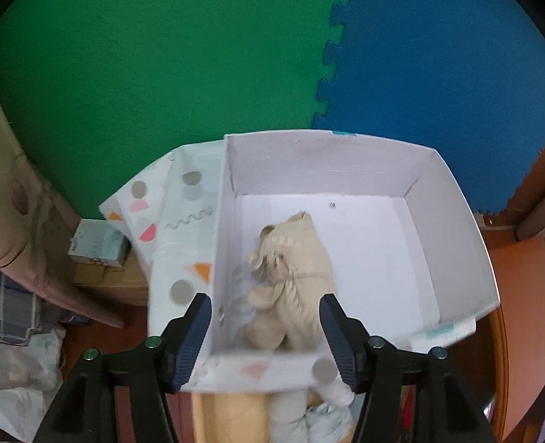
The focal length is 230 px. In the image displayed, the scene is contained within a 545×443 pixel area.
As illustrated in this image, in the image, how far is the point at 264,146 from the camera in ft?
0.877

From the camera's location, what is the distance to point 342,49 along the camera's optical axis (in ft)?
0.966

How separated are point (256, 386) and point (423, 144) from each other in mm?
606

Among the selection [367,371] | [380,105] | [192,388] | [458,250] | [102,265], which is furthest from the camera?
[102,265]

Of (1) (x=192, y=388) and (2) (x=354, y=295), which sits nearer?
(1) (x=192, y=388)

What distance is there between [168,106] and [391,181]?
1.332 feet

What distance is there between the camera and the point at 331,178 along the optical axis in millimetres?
321

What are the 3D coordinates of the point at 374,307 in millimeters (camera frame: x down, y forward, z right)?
(110, 263, 135)

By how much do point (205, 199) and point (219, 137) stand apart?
0.543 ft

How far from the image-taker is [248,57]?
304 millimetres

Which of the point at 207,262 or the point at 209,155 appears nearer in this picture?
the point at 207,262

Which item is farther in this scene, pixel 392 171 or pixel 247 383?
pixel 392 171

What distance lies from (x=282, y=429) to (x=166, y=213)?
14.77 inches

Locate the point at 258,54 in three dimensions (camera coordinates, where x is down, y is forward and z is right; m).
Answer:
(-0.277, 0.302, -0.019)

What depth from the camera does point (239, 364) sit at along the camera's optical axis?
21.5 centimetres

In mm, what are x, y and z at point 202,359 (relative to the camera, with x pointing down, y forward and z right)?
(154, 214, -78)

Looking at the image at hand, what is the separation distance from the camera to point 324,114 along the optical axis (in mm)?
409

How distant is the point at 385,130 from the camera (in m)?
0.434

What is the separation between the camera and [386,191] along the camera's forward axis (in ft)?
1.134

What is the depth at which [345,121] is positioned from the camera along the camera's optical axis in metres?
0.421

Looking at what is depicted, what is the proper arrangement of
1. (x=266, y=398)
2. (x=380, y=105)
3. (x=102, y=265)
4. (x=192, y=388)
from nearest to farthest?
(x=192, y=388)
(x=266, y=398)
(x=380, y=105)
(x=102, y=265)

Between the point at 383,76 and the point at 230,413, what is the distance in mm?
660

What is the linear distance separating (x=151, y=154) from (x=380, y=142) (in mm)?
427
